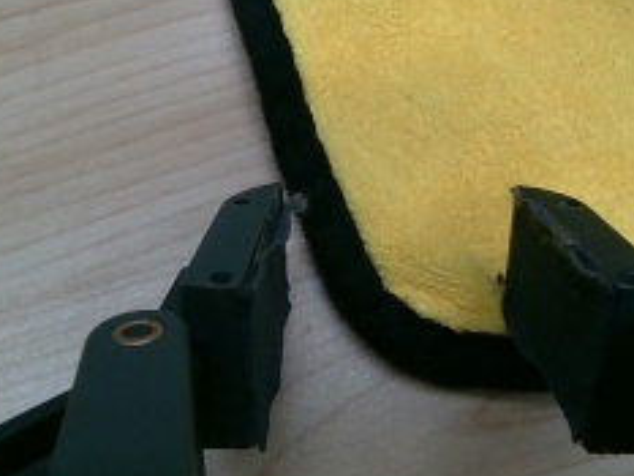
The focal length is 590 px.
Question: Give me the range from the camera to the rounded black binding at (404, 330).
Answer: 0.110 m.

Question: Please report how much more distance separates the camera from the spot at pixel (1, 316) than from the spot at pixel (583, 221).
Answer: 0.029 m.

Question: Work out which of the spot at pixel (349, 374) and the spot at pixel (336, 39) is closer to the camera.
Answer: The spot at pixel (349, 374).

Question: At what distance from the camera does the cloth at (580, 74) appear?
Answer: 0.141 m.

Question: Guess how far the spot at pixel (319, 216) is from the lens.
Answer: 0.120 m.

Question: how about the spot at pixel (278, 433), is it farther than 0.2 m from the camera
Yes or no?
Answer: No.

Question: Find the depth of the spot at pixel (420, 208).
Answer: 0.123 m.

